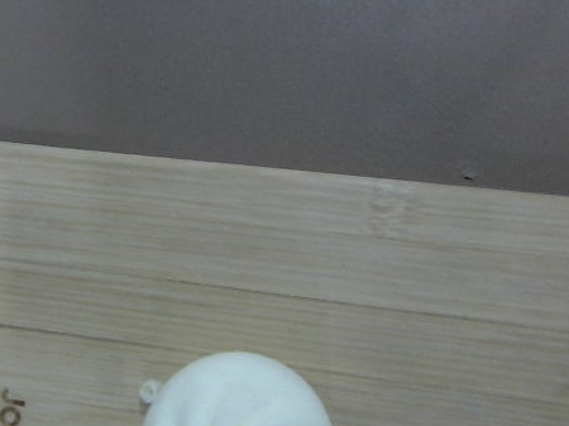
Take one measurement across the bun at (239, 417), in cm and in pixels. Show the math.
Actual size ≈ 5.4 cm
Opposite edges: (146, 417), (329, 417)
Size in pixels = 329 - 146 = 183 px
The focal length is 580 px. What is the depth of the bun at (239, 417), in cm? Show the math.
Depth = focal length * actual size / size in pixels = 580 * 5.4 / 183 = 17.1 cm
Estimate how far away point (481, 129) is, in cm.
20.7
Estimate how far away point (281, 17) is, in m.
0.217
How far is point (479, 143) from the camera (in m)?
0.206
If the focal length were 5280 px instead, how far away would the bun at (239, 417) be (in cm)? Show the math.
Depth = focal length * actual size / size in pixels = 5280 * 5.4 / 183 = 155.8 cm
